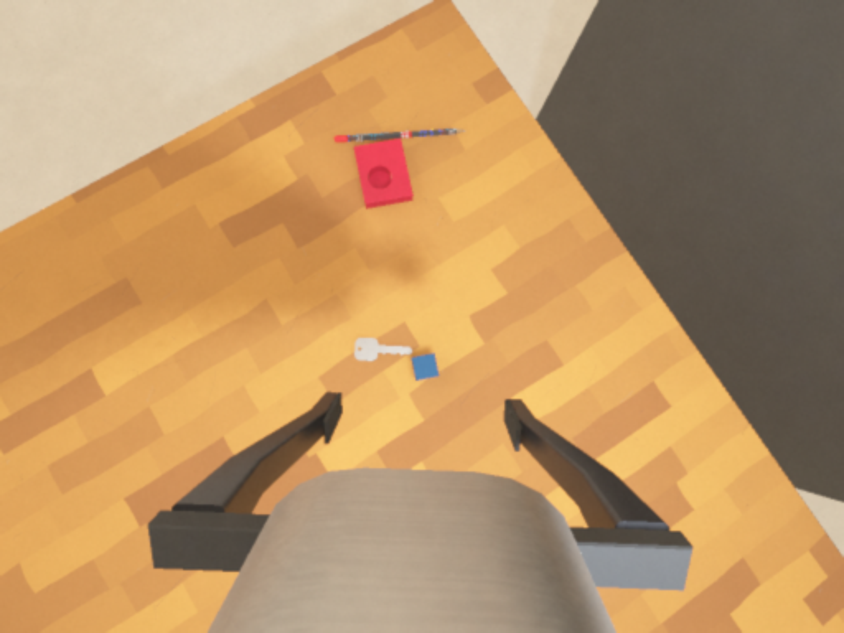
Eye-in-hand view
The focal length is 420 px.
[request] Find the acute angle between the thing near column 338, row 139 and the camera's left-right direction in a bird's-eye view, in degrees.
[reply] 6
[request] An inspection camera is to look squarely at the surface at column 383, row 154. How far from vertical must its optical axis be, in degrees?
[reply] 0
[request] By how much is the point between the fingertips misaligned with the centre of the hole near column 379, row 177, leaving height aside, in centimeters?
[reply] 21
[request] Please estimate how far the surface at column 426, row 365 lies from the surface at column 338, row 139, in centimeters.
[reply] 25
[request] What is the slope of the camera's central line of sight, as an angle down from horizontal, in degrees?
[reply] 82
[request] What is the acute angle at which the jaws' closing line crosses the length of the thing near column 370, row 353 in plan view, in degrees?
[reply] 1
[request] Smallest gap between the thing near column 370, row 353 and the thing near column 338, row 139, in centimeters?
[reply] 21
